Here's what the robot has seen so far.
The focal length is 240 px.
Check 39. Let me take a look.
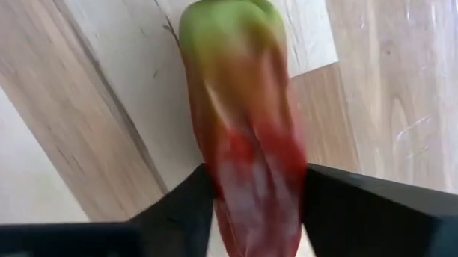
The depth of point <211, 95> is 8 centimetres.
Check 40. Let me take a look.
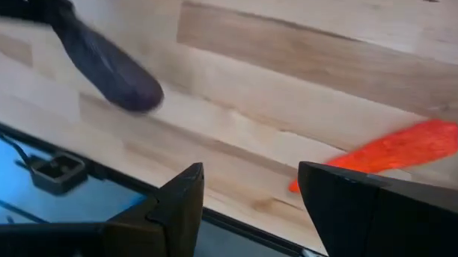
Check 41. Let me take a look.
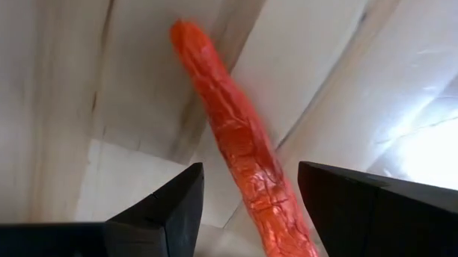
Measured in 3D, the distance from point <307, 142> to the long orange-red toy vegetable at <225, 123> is 5 centimetres.
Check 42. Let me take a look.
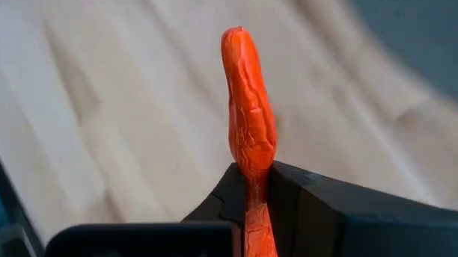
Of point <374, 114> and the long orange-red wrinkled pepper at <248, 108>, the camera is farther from point <374, 114>.
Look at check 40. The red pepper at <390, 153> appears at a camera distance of 20 centimetres.
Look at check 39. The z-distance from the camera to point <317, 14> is 9 centimetres.
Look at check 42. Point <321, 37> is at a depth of 18 centimetres.
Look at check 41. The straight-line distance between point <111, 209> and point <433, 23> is 17 centimetres.
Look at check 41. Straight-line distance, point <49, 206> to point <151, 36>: 10 centimetres.
